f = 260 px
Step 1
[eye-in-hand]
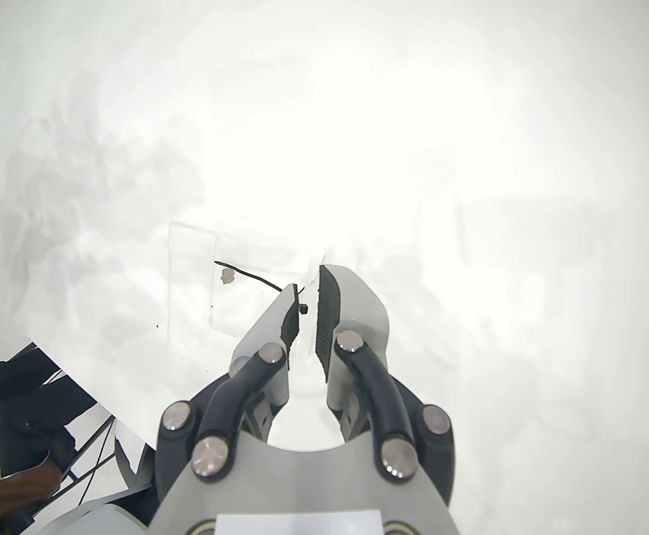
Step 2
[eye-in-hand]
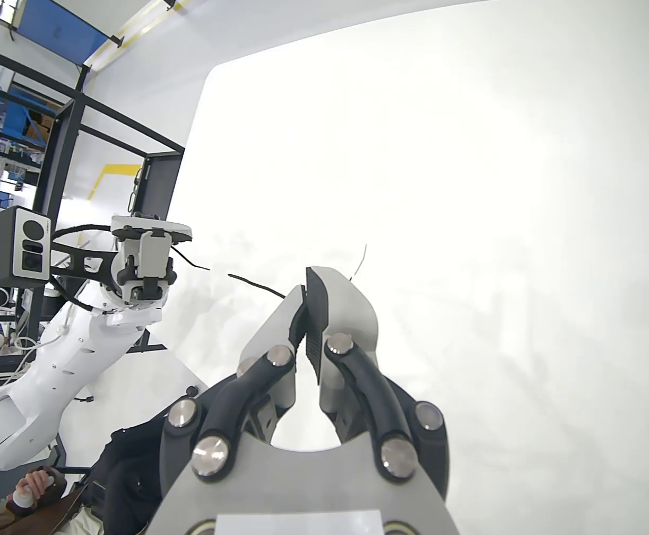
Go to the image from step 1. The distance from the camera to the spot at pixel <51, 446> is 67 cm.
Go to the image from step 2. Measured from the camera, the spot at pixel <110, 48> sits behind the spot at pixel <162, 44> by 42 cm.
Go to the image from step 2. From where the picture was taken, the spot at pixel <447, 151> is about 27 cm away.
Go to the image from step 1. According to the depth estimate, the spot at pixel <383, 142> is 15 cm from the camera.
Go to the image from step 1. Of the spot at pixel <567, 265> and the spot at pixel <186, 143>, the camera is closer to the spot at pixel <567, 265>.
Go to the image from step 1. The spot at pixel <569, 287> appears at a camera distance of 14 cm.
